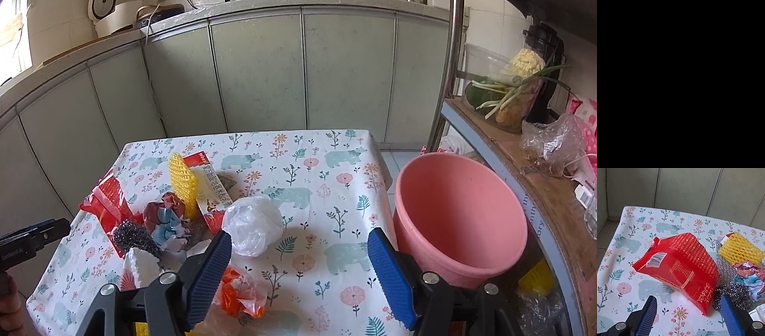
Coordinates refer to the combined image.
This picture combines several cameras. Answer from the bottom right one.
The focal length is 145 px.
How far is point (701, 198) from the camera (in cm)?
96.0
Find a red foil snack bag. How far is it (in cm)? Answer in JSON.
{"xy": [681, 269], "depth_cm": 18.6}
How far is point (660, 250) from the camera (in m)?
0.192
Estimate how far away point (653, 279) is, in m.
0.227
